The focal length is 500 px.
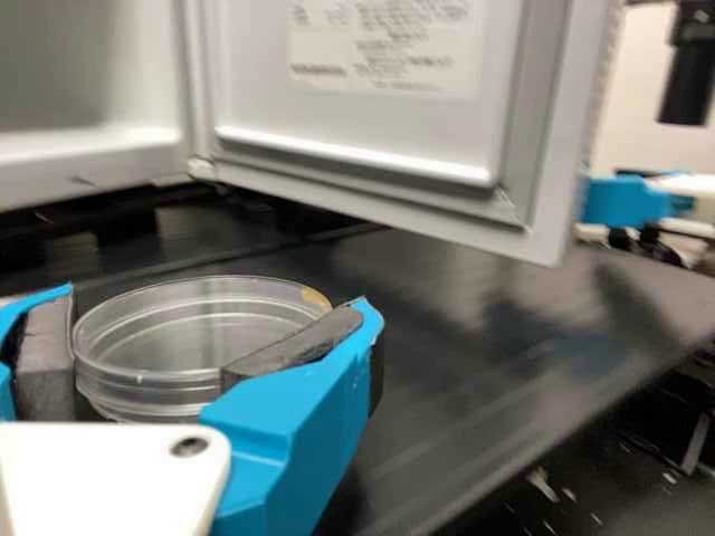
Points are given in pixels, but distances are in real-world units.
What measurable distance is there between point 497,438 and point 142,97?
0.413 m

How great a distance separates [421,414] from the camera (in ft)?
0.709

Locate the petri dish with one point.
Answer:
(168, 341)

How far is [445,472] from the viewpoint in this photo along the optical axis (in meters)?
0.186

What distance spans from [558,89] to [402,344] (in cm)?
14.9

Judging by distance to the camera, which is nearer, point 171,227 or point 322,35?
point 322,35

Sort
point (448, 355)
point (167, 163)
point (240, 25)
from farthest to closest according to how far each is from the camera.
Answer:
point (167, 163) > point (240, 25) > point (448, 355)

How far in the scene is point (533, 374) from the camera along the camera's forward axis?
24.9cm

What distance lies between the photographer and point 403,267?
0.372 metres

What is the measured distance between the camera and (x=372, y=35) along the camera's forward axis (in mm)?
303

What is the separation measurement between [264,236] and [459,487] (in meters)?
0.288

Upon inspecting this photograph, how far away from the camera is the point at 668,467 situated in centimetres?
41.2

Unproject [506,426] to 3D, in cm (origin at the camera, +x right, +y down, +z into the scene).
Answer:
(6.4, 6.8, 21.2)

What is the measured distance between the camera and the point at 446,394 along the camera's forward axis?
0.755 feet

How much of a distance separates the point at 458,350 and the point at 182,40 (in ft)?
1.116

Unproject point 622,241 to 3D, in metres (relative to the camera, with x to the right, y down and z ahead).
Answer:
(0.255, -0.021, 0.480)

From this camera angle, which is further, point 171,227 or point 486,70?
point 171,227

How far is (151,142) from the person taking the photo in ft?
1.398
